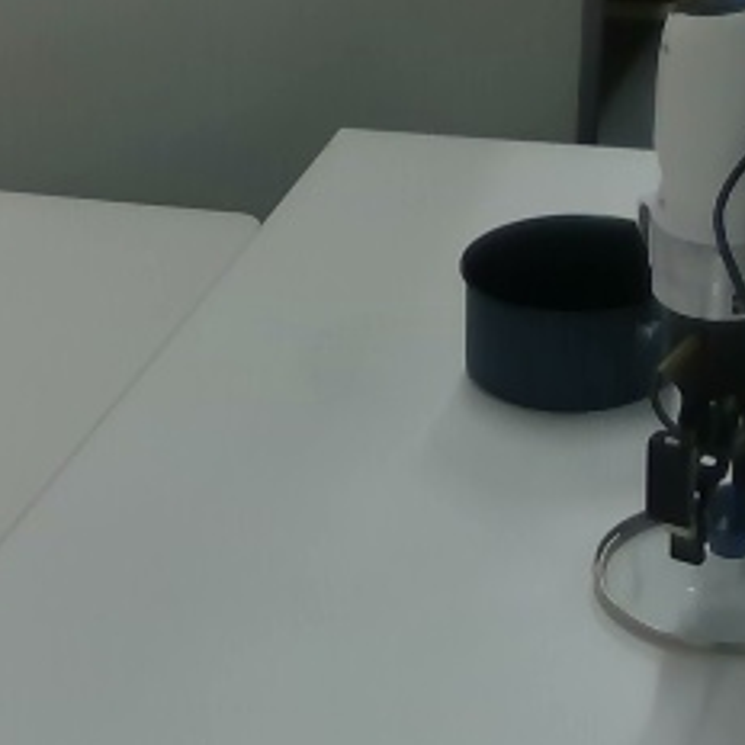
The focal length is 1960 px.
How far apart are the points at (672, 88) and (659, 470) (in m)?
0.23
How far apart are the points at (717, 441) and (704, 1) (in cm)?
26.4
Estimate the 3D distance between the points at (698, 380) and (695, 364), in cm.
1.0
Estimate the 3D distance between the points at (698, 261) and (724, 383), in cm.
8.3
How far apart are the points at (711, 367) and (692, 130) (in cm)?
14.8
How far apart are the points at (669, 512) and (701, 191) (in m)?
0.20
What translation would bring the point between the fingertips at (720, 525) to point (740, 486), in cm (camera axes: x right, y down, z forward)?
1.8, -2.6, 2.2
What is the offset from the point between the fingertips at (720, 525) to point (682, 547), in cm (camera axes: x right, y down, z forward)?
-3.4, 1.7, -4.0
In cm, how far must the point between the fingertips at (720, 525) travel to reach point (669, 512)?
8.6
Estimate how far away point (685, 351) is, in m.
1.13
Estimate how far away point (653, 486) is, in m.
1.16
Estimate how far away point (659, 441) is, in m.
1.14
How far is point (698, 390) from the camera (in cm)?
113.9
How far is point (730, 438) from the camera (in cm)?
116.2
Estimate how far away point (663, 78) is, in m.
1.04
